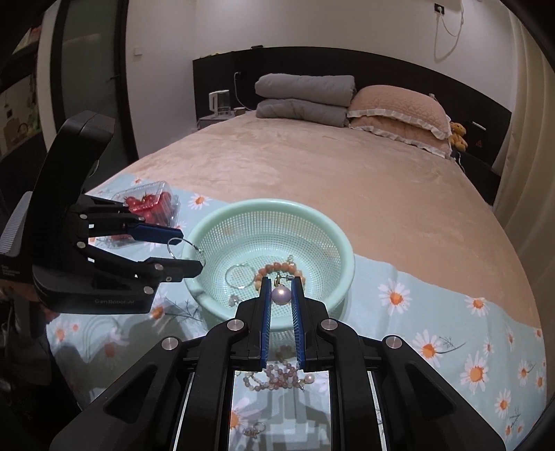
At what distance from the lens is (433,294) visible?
265mm

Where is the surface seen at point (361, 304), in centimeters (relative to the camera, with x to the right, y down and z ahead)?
(11.8, 10.2, 26.8)

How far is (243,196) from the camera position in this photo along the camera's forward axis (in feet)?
1.547

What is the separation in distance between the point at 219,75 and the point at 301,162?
5.841ft

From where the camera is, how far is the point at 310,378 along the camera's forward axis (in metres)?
0.198

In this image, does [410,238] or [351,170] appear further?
[351,170]

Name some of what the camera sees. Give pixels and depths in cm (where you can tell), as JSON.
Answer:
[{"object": "basket", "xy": [343, 274], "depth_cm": 22.7}, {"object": "pink bead bracelet", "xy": [274, 374]}, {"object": "pearl earring", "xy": [280, 294], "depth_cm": 11.6}, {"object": "bed", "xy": [312, 173], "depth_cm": 57.7}, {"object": "small charm", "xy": [255, 430]}]

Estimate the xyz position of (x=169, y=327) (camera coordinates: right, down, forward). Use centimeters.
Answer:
(-14.2, 12.8, 23.8)

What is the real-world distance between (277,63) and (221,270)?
1.815 m

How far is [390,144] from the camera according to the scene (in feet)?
3.104

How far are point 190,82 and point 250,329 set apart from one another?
2.521m

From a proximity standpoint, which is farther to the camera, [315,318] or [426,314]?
[426,314]

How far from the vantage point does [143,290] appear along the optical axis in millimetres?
111

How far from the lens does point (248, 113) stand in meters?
1.362

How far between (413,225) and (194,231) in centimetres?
44.0

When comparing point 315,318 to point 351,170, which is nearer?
point 315,318

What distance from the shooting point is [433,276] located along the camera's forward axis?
0.297 meters

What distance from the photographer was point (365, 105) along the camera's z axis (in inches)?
41.73
